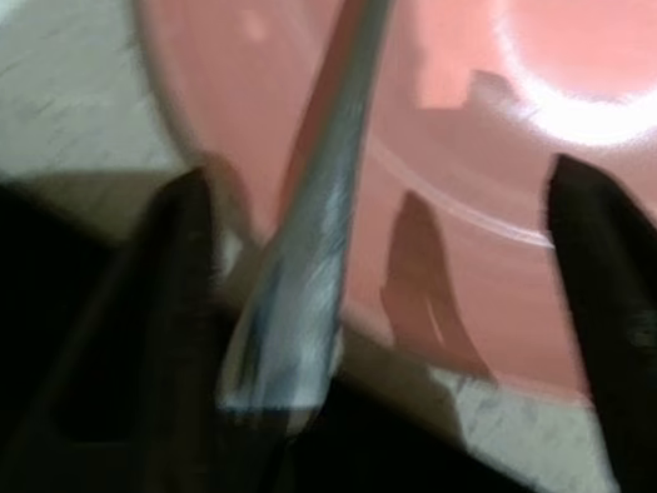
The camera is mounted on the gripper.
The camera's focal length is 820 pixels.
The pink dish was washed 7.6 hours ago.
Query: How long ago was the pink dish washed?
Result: The pink dish was washed 7.6 hours ago.
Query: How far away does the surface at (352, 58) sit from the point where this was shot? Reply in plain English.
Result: Relative to the camera, the surface at (352, 58) sits at a depth of 16.5 cm.
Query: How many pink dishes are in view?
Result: One
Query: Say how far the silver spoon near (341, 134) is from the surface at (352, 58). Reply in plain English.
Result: Going straight from the silver spoon near (341, 134) to the surface at (352, 58) covers 1.7 cm.
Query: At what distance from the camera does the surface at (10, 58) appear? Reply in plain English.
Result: The camera's distance to the surface at (10, 58) comes out to 18.1 cm.
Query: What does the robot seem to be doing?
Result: It seems to be picking up or placing a metal utensil at a pink dish.
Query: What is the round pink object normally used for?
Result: Holding or serving food
